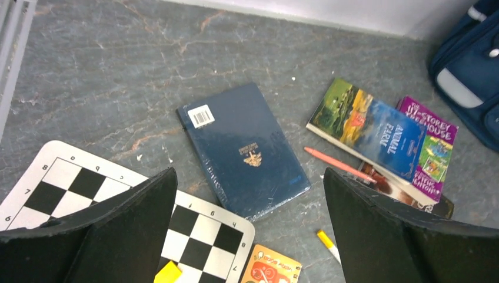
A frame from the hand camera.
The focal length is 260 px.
Q1. I'd like the distance from the camera to the bag. Give it in mm.
A1. 548 millimeters

Q2. what length is the dark blue notebook
Give it in mm.
A2. 215 millimeters

Q3. How wide must the gripper open to fit around the dark blue notebook? Give it in mm.
A3. 151 millimeters

Q4. What's nearer the camera in this picture, the dark blue notebook or the purple book?
A4. the dark blue notebook

